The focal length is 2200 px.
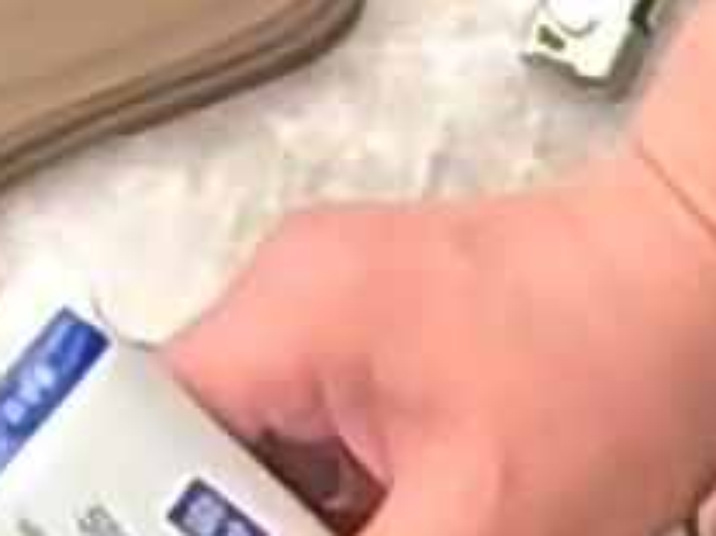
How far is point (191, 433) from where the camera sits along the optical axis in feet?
1.065

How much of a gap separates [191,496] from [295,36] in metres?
0.179

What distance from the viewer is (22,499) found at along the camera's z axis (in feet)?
1.035

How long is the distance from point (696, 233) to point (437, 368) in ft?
0.145

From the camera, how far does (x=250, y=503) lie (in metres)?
0.331

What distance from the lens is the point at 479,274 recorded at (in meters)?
0.328

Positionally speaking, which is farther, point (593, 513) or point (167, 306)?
point (167, 306)

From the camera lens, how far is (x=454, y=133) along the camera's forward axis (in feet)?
1.606

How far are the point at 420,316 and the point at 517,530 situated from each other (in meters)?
0.034

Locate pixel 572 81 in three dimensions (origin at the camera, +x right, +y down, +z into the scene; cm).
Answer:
(4.8, -4.2, 48.9)

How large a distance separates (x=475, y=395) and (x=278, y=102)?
0.597 feet

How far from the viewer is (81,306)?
0.315m

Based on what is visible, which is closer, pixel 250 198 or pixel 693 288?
pixel 693 288

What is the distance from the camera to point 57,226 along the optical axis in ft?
1.592

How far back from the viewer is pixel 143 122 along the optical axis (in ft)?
1.593

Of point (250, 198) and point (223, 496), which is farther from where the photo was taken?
point (250, 198)

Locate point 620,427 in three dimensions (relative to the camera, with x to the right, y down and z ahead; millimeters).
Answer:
(39, 23, 324)

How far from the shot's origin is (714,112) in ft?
1.087

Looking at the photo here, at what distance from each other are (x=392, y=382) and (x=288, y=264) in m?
0.024

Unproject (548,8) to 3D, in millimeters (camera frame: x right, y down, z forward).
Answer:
(42, -57, 487)

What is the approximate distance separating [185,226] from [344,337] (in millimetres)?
165
